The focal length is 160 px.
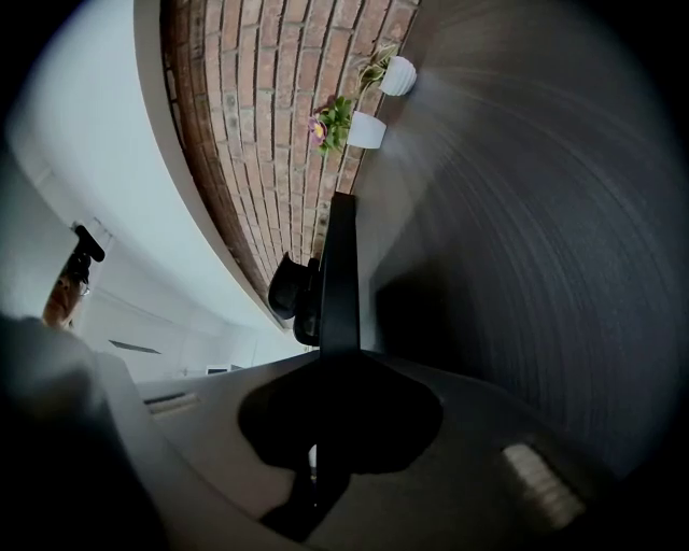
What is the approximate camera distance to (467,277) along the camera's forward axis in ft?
0.240

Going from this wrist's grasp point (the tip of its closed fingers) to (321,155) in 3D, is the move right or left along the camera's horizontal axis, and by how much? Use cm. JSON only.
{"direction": "left", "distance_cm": 6.7}

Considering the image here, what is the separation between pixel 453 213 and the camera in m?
0.091

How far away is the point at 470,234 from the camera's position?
7.6 cm

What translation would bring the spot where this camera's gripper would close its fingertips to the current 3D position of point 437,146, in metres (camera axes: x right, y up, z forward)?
(0.086, 0.157, 0.002)

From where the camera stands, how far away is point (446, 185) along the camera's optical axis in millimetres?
99

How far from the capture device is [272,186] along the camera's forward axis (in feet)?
1.855

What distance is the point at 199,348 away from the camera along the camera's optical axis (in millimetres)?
2468

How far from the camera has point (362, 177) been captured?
422mm

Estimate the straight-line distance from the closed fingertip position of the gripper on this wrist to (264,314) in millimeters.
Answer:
2204

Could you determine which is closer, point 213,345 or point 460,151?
point 460,151

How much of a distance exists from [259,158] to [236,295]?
127.0cm

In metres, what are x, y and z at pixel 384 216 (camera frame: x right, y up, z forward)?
(0.056, 0.073, 0.215)

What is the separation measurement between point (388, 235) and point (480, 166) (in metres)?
0.129

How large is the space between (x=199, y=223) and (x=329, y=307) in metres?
0.845

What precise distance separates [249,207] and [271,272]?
2.105ft

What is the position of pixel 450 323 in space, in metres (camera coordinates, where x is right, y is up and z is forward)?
(0.058, -0.029, 0.078)

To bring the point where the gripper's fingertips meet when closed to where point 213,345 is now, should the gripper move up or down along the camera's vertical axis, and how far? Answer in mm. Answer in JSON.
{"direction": "down", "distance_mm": 1588}

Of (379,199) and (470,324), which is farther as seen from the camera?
(379,199)

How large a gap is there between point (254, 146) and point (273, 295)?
0.549m

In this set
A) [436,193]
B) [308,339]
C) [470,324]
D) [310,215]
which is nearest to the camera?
[470,324]

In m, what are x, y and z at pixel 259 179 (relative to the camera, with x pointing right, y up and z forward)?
(-0.320, 0.345, 0.535)

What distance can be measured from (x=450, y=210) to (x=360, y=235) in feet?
0.818

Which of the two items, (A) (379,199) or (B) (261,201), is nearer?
(A) (379,199)

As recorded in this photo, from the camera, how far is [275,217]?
2.329 ft

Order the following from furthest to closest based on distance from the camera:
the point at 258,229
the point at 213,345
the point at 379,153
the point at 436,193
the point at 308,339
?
1. the point at 213,345
2. the point at 258,229
3. the point at 308,339
4. the point at 379,153
5. the point at 436,193

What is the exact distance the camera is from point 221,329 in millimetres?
3018
